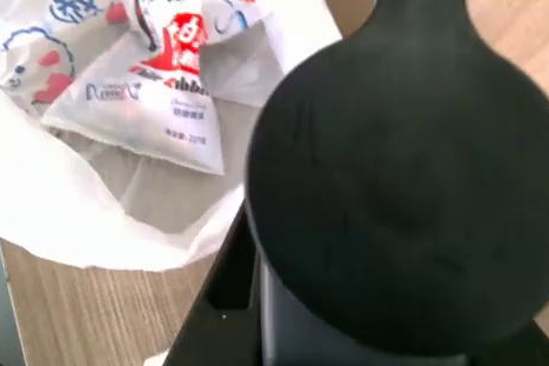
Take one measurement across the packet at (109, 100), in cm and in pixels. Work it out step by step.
True span ≈ 12.5 cm
Edge pixels: (45, 110), (204, 87)
Span in pixels = sqrt((204 - 45)^2 + (110 - 87)^2) = 161 px
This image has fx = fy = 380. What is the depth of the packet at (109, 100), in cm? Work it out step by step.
Depth = focal length * true span / span in pixels = 380 * 12.5 / 161 = 29.5 cm
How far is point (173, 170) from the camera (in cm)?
30.2
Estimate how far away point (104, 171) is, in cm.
29.8
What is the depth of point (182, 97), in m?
0.273
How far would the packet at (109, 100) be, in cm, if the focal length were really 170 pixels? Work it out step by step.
Depth = focal length * true span / span in pixels = 170 * 12.5 / 161 = 13.2 cm
